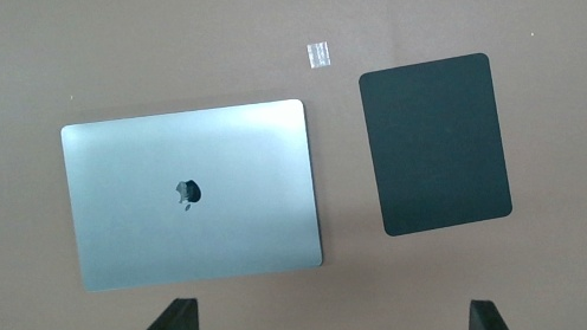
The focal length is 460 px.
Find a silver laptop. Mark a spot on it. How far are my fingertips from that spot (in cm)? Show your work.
Where the fingertips would meet: at (334, 311), depth ≈ 16.4 cm
Silver laptop: at (195, 194), depth ≈ 56.9 cm
Forward = object depth - fingertip depth = 56.9 - 16.4 = 40.5 cm
Right of the fingertips ≈ -19.8 cm
Down from the fingertips ≈ 0.9 cm
Total distance = √(forward² + right² + down²) = √(40.5² + (-19.8)² + 0.9²) = 45.1 cm
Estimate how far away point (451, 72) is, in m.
0.57
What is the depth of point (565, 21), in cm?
56.7
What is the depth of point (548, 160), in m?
0.58
